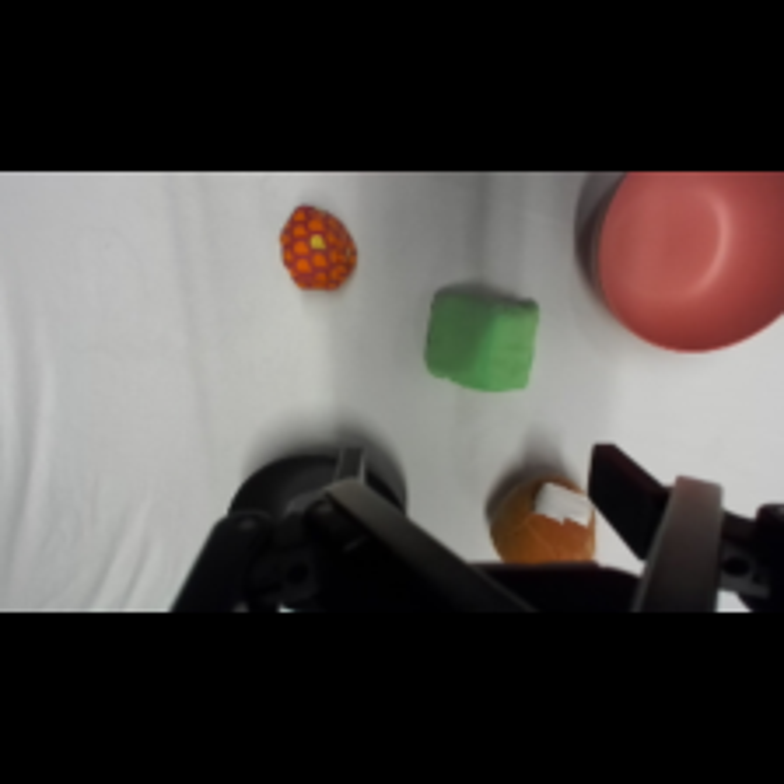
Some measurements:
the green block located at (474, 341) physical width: 9.8cm
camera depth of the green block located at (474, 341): 37.5cm
